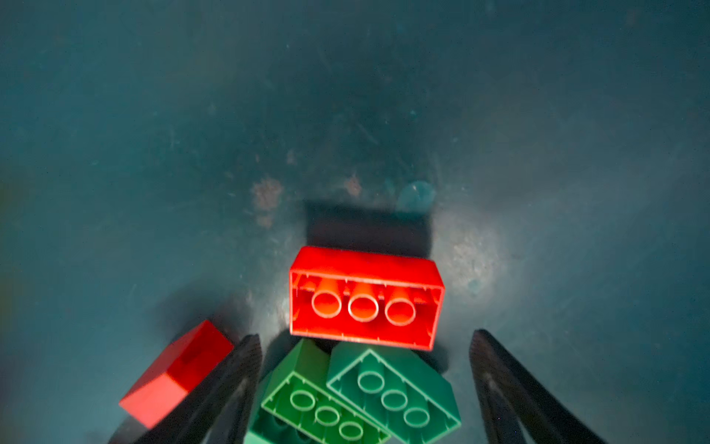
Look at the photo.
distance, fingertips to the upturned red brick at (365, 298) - 2.1 cm
